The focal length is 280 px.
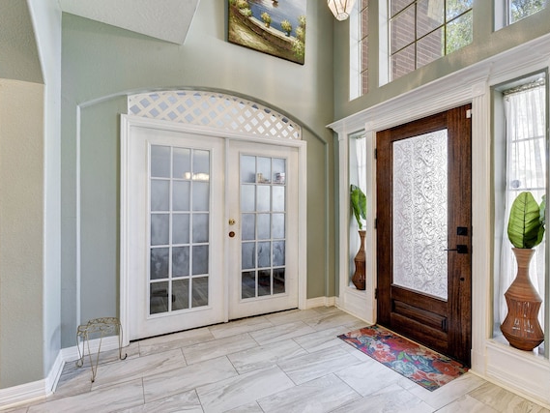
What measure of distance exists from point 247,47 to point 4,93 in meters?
2.25

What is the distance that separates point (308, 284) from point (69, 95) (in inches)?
126

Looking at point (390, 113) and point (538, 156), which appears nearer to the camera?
point (538, 156)

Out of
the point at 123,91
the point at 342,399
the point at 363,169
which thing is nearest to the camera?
the point at 342,399

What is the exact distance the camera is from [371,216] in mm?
3200

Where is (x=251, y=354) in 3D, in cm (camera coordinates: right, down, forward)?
(-20, 132, 256)

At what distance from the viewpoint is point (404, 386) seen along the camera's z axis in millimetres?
2067

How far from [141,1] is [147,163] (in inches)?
54.2

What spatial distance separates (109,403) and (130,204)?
63.5 inches

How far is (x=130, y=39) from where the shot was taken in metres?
2.77

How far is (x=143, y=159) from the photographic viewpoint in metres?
2.90

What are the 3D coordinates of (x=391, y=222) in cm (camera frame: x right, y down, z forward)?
(125, 17, 299)

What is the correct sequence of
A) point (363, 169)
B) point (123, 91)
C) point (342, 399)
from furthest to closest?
point (363, 169) → point (123, 91) → point (342, 399)

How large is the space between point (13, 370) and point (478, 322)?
3369 mm

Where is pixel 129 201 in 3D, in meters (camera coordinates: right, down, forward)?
(-1.40, -0.05, 2.79)

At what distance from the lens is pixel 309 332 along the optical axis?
118 inches

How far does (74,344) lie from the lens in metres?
2.55

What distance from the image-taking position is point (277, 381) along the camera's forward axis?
7.10ft

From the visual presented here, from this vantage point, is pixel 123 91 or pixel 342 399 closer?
pixel 342 399

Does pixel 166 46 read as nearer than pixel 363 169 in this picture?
Yes

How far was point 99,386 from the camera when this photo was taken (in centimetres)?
216

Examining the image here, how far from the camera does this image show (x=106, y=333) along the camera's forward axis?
2.69 m

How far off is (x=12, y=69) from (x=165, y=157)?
1.28 meters
